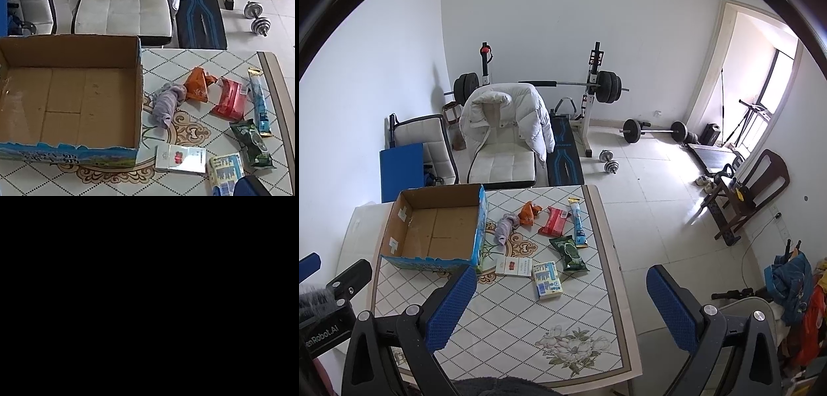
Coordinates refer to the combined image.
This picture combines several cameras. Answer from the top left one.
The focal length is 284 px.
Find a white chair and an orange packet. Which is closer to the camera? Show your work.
White chair: at (122, 10), depth ≈ 124.7 cm
Orange packet: at (199, 86), depth ≈ 62.2 cm
Comparison: 62.2 < 124.7
Closer to the camera: orange packet
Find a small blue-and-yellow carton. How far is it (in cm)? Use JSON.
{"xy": [224, 178], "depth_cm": 50.6}
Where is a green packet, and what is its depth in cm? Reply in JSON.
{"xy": [252, 142], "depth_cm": 54.6}
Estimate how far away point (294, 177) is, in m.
0.536
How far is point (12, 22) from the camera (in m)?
1.160
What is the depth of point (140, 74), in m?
0.549
